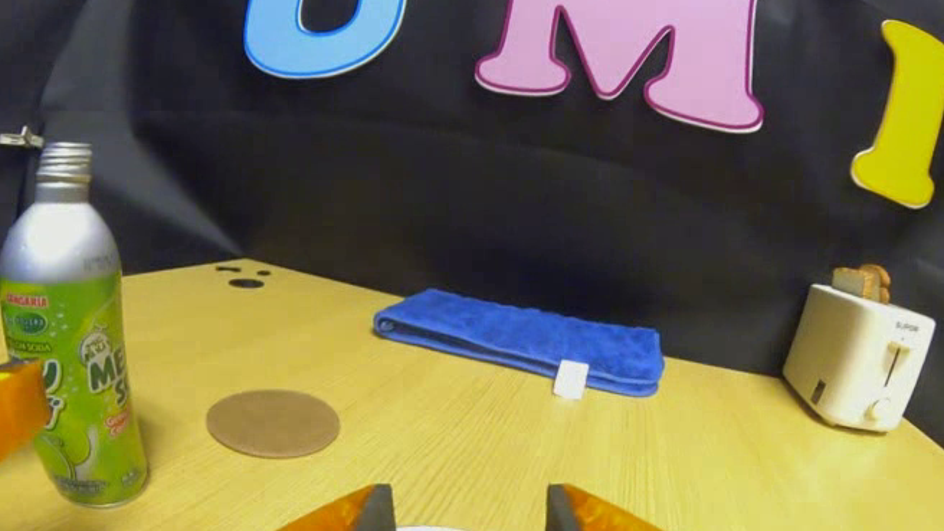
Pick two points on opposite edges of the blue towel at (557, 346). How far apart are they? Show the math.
Real size ~ 30.4 cm
Endpoints: (379, 314), (662, 366)
Apparent size = sqrt((662 - 379)**2 + (366 - 314)**2) = 288 px
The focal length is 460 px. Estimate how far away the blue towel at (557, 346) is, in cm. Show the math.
Distance = focal length * real size / apparent size = 460 * 30.4 / 288 = 48.6 cm
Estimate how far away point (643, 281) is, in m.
0.53
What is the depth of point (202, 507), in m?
0.17
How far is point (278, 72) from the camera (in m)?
0.55
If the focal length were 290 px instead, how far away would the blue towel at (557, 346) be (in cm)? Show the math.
Distance = focal length * real size / apparent size = 290 * 30.4 / 288 = 30.6 cm
